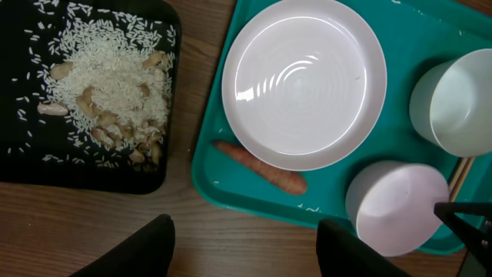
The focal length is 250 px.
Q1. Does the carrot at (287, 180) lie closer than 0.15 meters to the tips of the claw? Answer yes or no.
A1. no

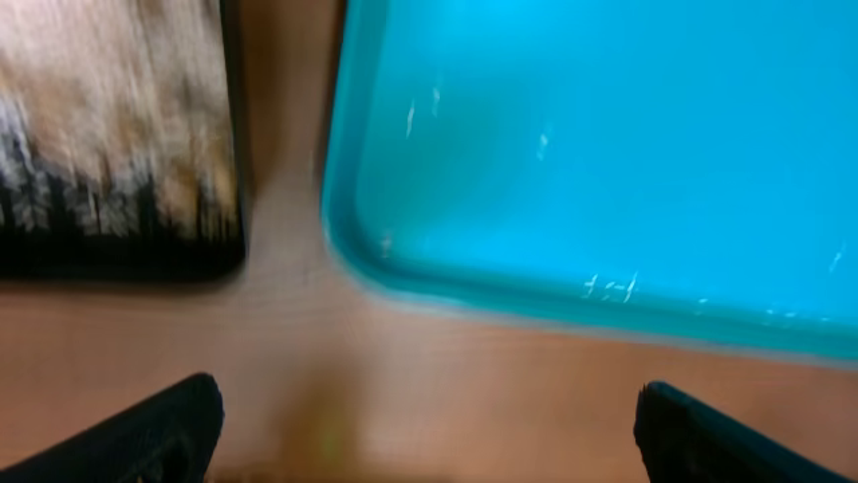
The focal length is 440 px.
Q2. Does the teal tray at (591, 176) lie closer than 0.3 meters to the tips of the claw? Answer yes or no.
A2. yes

